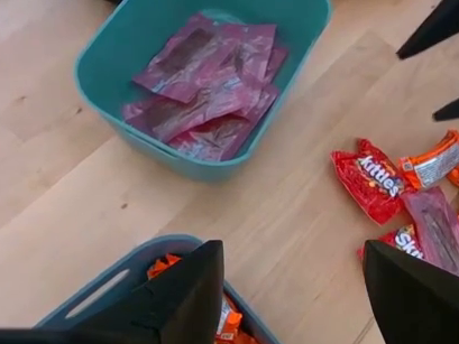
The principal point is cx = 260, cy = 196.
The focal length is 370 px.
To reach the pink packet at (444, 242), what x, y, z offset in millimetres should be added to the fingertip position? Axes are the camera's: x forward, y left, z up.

(237, -167, -26)

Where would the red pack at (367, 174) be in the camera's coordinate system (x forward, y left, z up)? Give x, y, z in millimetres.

(349, -103, 21)

